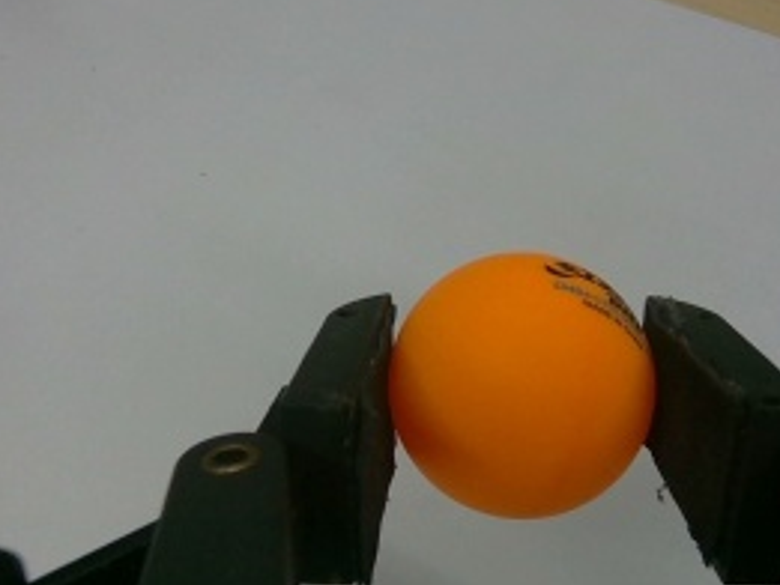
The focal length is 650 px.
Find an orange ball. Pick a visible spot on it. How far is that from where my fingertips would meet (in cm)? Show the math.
Where the fingertips would meet: at (516, 347), depth ≈ 11.2 cm
Orange ball: at (521, 392), depth ≈ 7.8 cm
Forward = object depth - fingertip depth = 7.8 - 11.2 = -3.4 cm
Right of the fingertips ≈ -0.2 cm
Down from the fingertips ≈ 0.3 cm
Straight-line distance = √(forward² + right² + down²) = √((-3.4)² + (-0.2)² + 0.3²) = 3.4 cm
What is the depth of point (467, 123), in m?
0.26
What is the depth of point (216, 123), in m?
0.25
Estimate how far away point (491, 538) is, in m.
0.17
